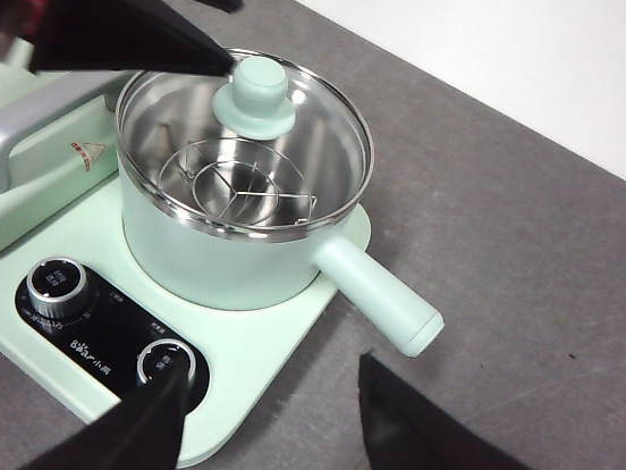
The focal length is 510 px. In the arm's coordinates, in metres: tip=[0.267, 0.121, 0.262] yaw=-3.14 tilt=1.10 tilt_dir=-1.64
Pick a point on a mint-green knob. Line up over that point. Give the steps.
Mint-green knob: pixel (252, 105)
Going straight down, the gripper lands: below the image
Gap right in the image ≈ -0.006 m
Gap up in the image ≈ 0.180 m
Image right, in the arm's axes = (cos(yaw), sin(yaw)) = (cos(-3.14), sin(-3.14)) = (-1.000, -0.002)
Image up, in the arm's axes = (-sin(yaw), cos(yaw)) = (0.002, -1.000)
Move = gap right × image right + gap up × image up = -0.006 × (-1.000, -0.002) + 0.180 × (0.002, -1.000) = (0.006, -0.180) m
Goal = tip + move = (0.267, 0.121) + (0.006, -0.180) = (0.273, -0.059) m
Length of the move = √(0.006² + (-0.180)²) = 0.180 m
Lined up before the move (within 0.02 m)? 0.180 ≥ 0.02, so no
